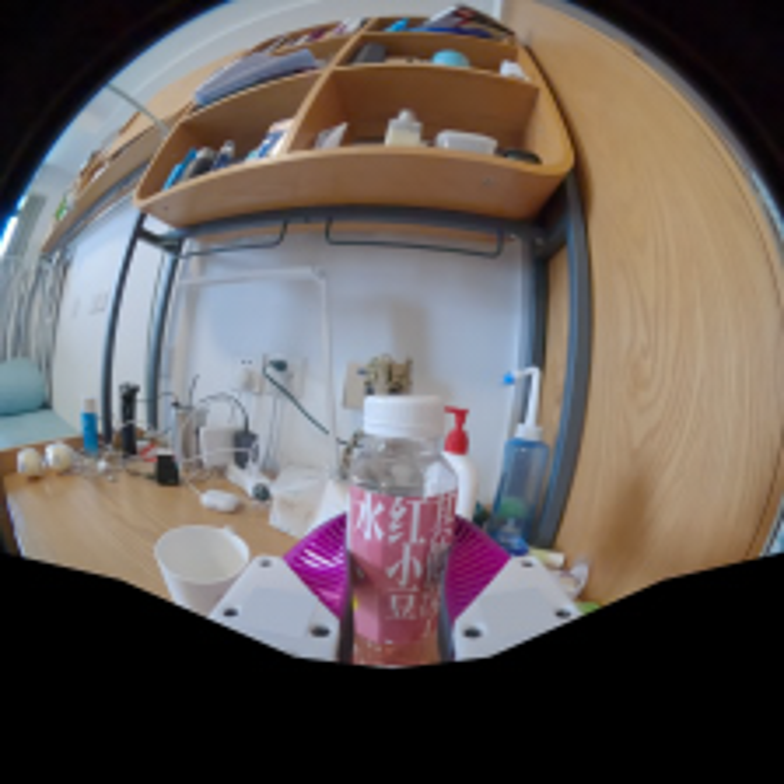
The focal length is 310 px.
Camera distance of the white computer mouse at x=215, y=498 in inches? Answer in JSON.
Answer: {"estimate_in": 15}
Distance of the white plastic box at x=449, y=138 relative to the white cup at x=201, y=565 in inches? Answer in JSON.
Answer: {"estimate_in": 21}
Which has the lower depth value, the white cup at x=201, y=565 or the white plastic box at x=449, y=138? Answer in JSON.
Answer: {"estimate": "white cup"}
